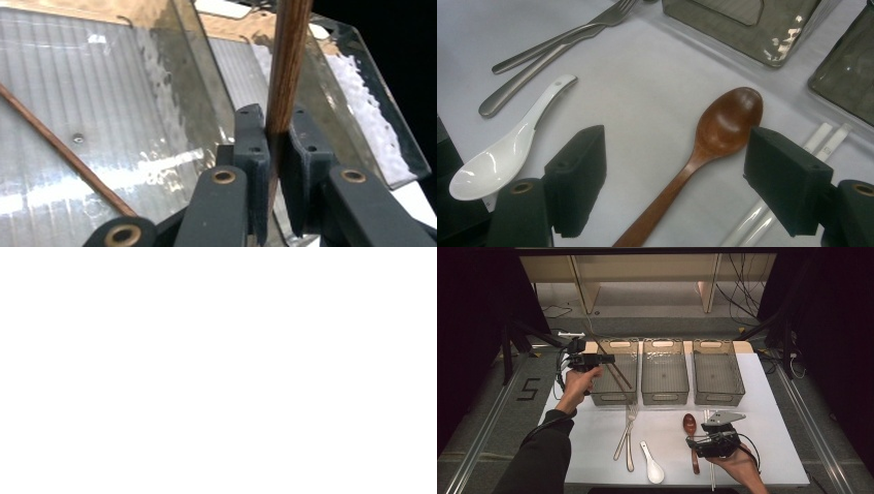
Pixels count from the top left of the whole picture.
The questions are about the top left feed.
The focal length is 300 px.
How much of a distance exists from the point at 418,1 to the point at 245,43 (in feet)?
3.20

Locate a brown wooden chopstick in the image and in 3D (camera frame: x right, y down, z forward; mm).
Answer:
(293, 46), at (19, -19, 72)

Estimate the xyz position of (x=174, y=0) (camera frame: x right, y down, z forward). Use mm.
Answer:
(-39, -111, 268)

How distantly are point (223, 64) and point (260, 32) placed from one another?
9.0cm

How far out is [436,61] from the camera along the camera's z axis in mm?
994

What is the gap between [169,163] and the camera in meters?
0.27

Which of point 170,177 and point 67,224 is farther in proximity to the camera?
point 170,177

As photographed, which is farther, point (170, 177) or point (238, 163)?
point (170, 177)

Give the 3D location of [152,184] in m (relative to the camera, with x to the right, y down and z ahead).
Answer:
(-0.053, 0.050, 0.256)

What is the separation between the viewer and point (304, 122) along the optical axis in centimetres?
9.4

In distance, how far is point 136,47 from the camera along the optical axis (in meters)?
0.31

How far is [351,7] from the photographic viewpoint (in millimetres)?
1213

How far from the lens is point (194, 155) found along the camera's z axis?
0.26 metres

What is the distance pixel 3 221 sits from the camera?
196 mm

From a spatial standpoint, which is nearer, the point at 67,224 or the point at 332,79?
the point at 67,224

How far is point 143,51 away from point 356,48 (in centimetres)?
36.8

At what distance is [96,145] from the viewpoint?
245 millimetres

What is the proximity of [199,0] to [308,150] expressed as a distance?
28.7 centimetres
